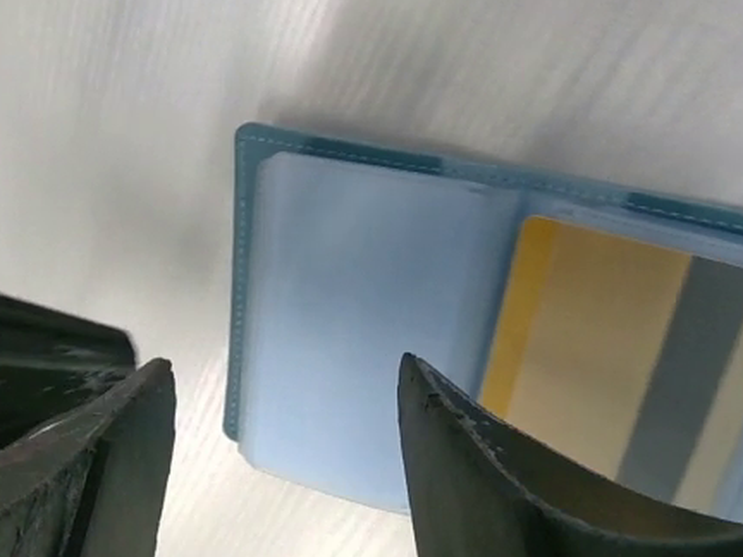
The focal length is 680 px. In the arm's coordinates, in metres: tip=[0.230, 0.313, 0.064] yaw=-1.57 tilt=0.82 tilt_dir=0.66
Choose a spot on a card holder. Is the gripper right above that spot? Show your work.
Card holder: at (375, 257)
Spot straight below the gripper: (369, 326)
Error right in the picture ≈ 0.002 m
Error up in the picture ≈ 0.019 m
Picture right, in the arm's axes = (cos(yaw), sin(yaw)) = (cos(-1.57), sin(-1.57)) = (0.001, -1.000)
Picture up, in the arm's axes = (-sin(yaw), cos(yaw)) = (1.000, 0.001)
Move = error right * picture right + error up * picture up = 0.002 * (0.001, -1.000) + 0.019 * (1.000, 0.001) = (0.019, -0.002) m
Target = tip + move = (0.230, 0.313) + (0.019, -0.002) = (0.249, 0.311) m
Distance to move = sqrt(0.019^2 + (-0.002)^2) = 0.019 m
Lined up (within 0.02 m)? 0.019 < 0.02, so yes
